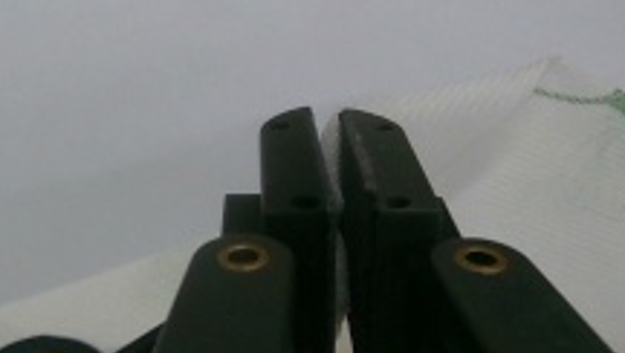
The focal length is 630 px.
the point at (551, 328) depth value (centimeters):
6.6
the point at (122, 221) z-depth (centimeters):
17.7
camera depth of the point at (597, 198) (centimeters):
22.3
